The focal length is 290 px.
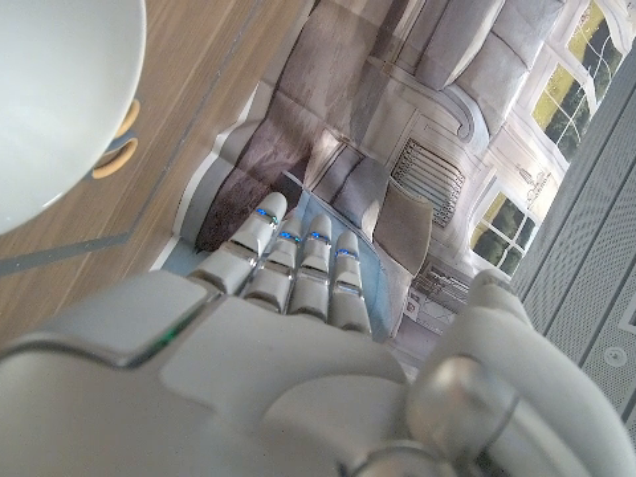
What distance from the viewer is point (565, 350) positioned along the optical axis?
117.9 centimetres

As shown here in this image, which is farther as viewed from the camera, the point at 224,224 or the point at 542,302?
the point at 542,302

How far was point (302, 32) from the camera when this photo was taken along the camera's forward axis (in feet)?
2.41

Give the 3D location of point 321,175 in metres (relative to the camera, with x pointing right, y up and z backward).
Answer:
(0.013, 0.145, -0.743)

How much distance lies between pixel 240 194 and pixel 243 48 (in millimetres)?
252

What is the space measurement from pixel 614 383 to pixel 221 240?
57.80 inches

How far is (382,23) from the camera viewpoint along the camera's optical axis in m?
0.70

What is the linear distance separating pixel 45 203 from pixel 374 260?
64.3 cm

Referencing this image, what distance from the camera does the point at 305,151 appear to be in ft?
2.45

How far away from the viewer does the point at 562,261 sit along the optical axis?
4.465 ft

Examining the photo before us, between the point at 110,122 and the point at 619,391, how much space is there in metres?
1.58

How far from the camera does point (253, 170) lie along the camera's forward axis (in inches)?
26.64

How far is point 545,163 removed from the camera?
0.76 m

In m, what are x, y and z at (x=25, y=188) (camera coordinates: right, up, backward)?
(-0.145, 0.023, -0.168)

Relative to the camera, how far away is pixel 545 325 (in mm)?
1302

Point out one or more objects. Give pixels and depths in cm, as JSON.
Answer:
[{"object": "bowl", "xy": [15, 113], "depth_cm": 16.4}]

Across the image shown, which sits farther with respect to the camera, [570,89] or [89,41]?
[570,89]

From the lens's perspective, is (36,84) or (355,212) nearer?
(36,84)
